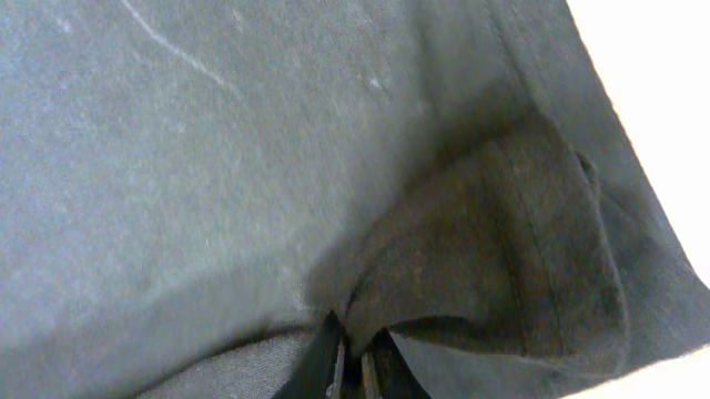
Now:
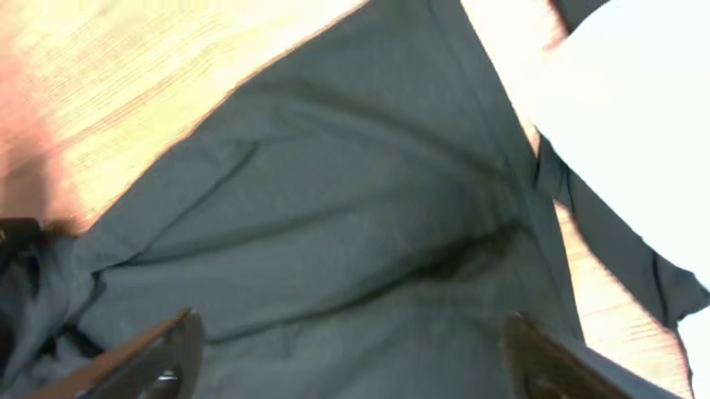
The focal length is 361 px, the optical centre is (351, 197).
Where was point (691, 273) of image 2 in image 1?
out of view
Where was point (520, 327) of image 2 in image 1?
on the gripper
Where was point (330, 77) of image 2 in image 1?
out of view
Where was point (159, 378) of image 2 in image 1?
on the gripper
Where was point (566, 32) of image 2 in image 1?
out of view
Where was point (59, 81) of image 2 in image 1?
out of view
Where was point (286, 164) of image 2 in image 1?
out of view
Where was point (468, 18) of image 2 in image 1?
out of view
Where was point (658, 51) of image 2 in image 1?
out of view
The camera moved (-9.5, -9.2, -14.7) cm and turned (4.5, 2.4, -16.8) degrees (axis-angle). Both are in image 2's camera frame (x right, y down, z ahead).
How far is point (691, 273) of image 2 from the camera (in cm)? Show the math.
In image 1: out of view, so can't triangulate
Estimated depth: about 21.8 cm
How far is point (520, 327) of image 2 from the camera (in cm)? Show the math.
In image 1: it moves with the camera, so can't triangulate
Estimated depth: about 8.5 cm
